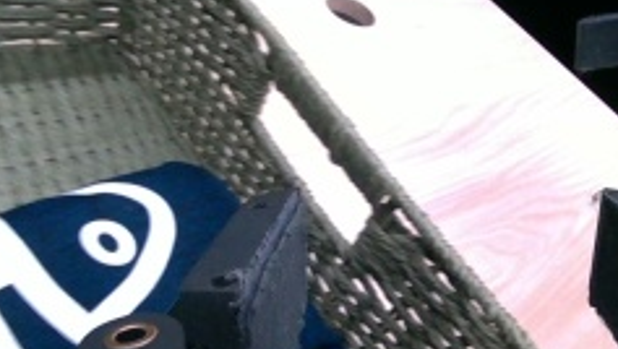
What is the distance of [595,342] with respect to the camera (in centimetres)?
35.1

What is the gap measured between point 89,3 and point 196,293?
1.093 ft

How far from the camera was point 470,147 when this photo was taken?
1.508 feet

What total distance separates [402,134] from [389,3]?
204 mm

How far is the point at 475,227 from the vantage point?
0.392 meters

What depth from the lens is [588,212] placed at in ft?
1.481

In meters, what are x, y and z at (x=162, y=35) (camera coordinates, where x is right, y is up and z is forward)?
(-0.079, 0.078, 0.336)

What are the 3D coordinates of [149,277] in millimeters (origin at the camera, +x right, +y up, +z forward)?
(-60, -40, 230)

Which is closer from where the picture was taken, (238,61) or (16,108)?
(238,61)

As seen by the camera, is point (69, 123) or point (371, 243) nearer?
point (371, 243)

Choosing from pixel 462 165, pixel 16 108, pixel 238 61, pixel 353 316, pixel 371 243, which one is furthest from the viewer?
pixel 462 165

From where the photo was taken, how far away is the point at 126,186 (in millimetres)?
256

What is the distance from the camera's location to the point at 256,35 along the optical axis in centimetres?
26.7

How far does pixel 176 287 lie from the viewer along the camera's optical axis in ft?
0.760

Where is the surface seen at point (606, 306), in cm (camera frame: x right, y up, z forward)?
(5.3, -2.3, 9.3)

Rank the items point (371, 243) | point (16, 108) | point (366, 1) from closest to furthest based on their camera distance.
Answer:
point (371, 243)
point (16, 108)
point (366, 1)

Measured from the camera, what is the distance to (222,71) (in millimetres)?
290

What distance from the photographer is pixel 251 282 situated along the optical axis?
7.6cm

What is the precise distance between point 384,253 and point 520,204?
0.813 ft

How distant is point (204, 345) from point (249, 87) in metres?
0.208

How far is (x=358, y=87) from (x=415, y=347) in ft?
0.923

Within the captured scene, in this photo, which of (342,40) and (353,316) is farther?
(342,40)

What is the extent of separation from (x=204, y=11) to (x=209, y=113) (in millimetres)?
53
